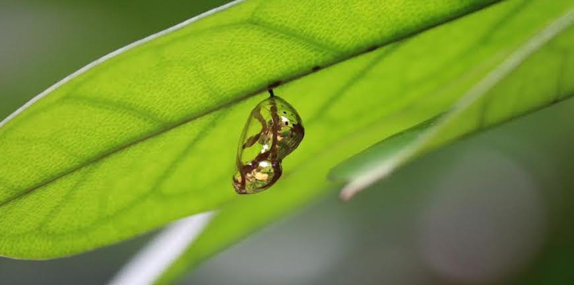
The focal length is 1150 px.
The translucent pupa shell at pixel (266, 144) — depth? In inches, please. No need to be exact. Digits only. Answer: 9
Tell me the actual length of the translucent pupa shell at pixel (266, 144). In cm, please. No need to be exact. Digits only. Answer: 2
